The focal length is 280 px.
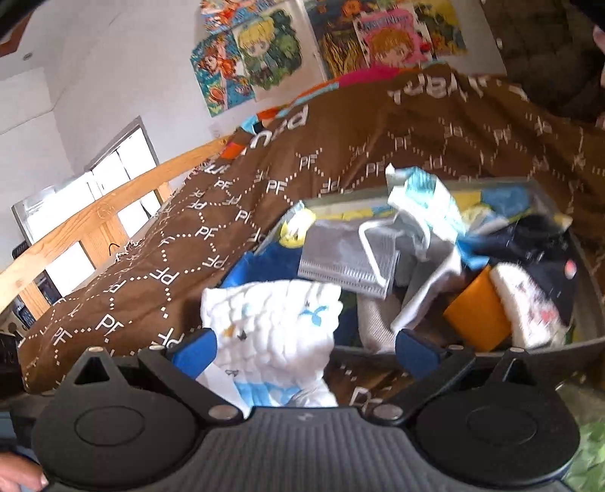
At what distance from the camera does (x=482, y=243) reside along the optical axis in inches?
6.58

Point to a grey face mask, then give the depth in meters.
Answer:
[344,265], 0.207 meters

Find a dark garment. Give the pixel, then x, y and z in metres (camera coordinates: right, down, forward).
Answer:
(537,246), at (0.181, -0.013, 0.164)

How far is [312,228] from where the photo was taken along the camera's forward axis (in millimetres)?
239

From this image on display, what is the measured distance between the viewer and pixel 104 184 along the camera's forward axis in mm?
1691

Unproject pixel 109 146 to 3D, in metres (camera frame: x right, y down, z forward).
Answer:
(-1.304, -0.773, 1.408)

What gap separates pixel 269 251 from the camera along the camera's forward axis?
1.171 feet

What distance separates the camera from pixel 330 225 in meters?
0.225

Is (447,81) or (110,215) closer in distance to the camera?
(447,81)

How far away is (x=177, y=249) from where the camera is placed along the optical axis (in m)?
0.386

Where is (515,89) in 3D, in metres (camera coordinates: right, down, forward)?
(0.366, -0.303, 0.315)

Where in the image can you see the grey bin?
(582, 341)

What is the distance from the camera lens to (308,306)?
0.200 metres

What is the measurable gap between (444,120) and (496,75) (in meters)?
0.620

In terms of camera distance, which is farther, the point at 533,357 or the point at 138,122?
the point at 138,122

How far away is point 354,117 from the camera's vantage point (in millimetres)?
487

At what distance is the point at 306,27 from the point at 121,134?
4.189 ft

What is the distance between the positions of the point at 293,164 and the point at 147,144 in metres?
1.287

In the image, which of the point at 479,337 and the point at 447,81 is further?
the point at 447,81

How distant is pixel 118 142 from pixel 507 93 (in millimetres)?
1921
